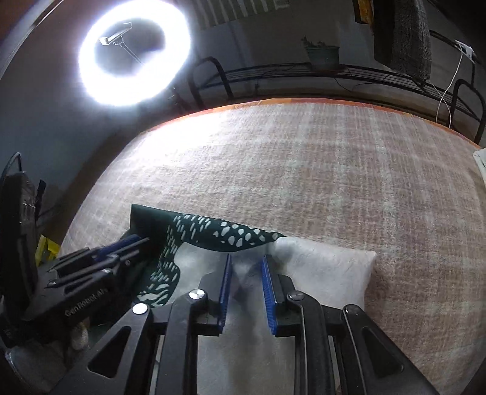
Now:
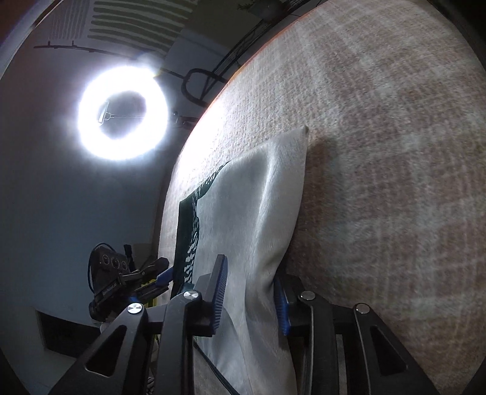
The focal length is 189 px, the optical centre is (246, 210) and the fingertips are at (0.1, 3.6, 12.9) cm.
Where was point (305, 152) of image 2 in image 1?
[367, 282]
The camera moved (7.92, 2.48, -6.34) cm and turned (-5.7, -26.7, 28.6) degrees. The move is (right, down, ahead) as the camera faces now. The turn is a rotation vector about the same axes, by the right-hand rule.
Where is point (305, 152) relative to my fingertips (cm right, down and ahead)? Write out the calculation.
Same point in image 1: (367, 282)
Lens distortion: too large to triangulate
Depth ≈ 11.2 cm
Right of the camera ≈ 3.8 cm
Down from the camera ≈ -3.7 cm
Offset = (right, down, depth) - fingertips = (3.8, -3.7, 11.2) - (0.1, 3.6, 12.9) = (3.7, -7.3, -1.7) cm
Between the fingers? no
